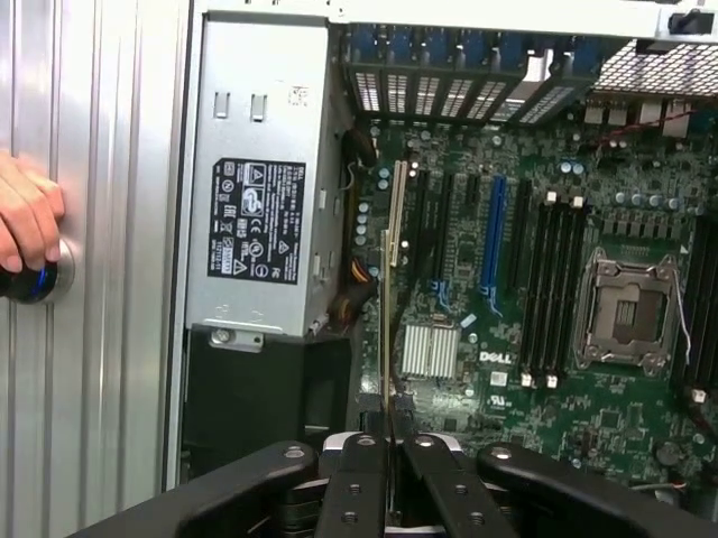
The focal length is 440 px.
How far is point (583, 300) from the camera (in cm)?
36.2
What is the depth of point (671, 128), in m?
0.320
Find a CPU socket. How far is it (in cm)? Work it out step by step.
Position in the image: (626, 302)
Opposite edges: (621, 363), (632, 264)
Size in the image = √((632 - 621)² + (363 - 264)²) = 100 px
True size ≈ 8.2 cm
Distance = focal length · true size / size in the image = 440 · 8.2 / 100 = 36.1 cm
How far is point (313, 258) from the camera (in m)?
0.254
